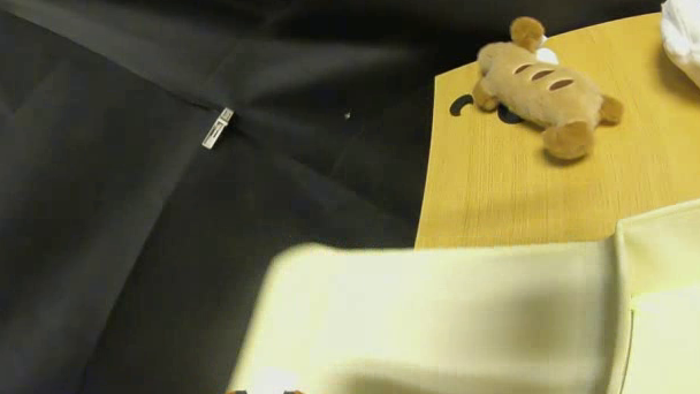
Question: the brown plush toy at (x=542, y=96) further from lens than the light wooden table at (x=508, y=188)
Answer: nope

Question: How far does the camera sit from the point at (x=466, y=61)?
Answer: approx. 0.671 metres

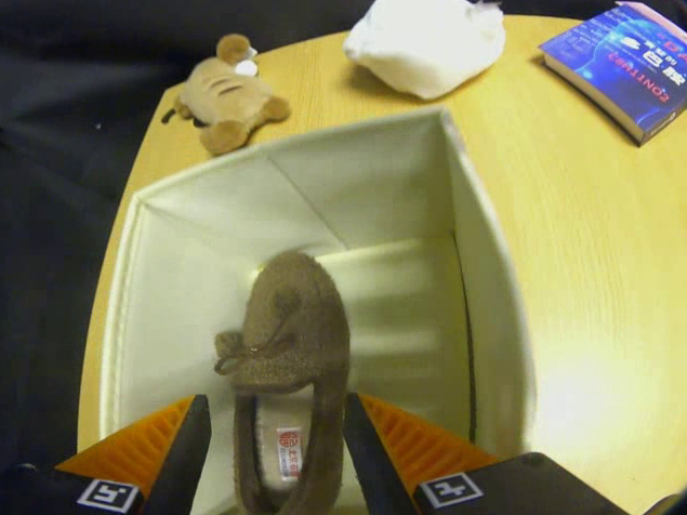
Question: the point at (x=137, y=482) further from lens than the point at (x=421, y=101)
Answer: nope

Question: How far does the camera sit from the point at (x=236, y=346)?
Answer: approx. 0.234 metres

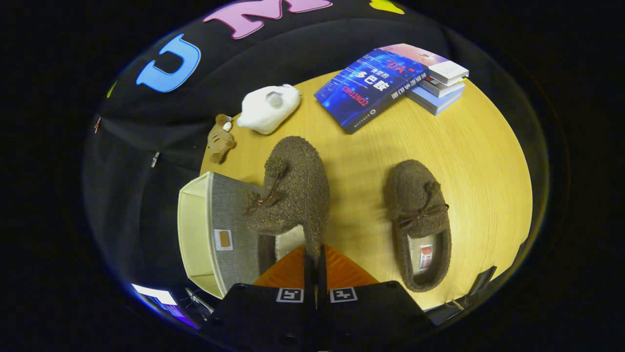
Question: the open storage box at (x=215, y=234) further from lens than the point at (x=373, y=214)
Answer: nope

Question: How far does the camera sit from the point at (x=305, y=132)?
Answer: approx. 0.394 metres

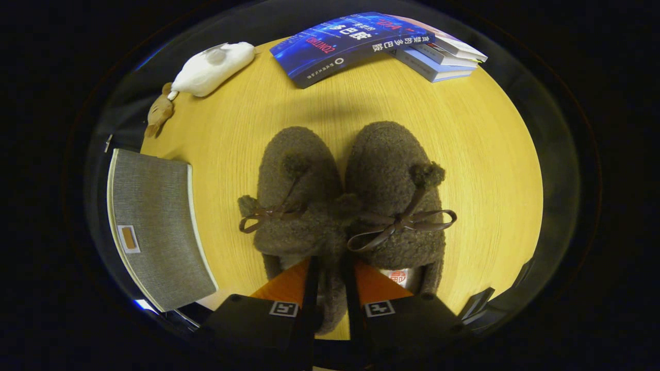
Question: the point at (x=419, y=136) further from lens than the point at (x=244, y=175)
Answer: nope

Question: How far does the camera sit from the point at (x=319, y=87)?
Answer: approx. 0.203 metres

